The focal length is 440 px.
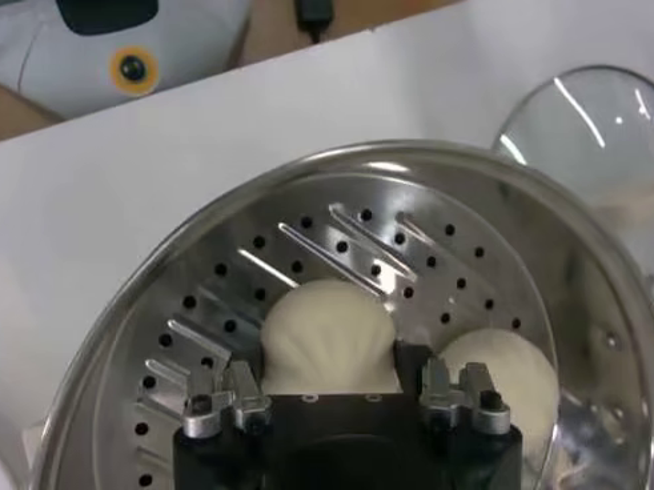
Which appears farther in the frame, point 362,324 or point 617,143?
point 617,143

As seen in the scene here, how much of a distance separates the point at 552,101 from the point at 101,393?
1.595 ft

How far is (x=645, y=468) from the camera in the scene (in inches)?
9.24

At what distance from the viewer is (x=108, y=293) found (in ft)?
1.148

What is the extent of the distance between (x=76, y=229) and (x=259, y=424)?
275 millimetres

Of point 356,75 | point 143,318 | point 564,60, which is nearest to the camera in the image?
point 143,318

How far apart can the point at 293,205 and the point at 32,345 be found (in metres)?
0.256

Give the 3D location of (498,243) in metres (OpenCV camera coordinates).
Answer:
(0.105, -0.001, 0.273)

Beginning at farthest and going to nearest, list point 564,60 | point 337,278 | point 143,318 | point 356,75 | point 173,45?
point 173,45, point 564,60, point 356,75, point 337,278, point 143,318

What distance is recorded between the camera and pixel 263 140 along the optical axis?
384 mm

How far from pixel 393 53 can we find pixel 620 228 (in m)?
0.272

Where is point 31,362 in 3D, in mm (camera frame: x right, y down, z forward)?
(-235, 93, 335)

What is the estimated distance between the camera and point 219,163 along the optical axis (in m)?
0.373

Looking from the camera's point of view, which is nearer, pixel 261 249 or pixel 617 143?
pixel 261 249

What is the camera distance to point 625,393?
246 mm

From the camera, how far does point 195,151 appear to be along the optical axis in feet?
1.205

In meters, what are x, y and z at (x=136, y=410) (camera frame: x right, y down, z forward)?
(-0.099, 0.086, 0.221)

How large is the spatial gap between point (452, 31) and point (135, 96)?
2.012ft

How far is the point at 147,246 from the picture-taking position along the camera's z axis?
0.357 metres

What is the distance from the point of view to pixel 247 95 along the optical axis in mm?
379

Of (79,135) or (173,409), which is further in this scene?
(79,135)

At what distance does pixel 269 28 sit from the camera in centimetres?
108.7

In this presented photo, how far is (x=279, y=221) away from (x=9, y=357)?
26.2 centimetres
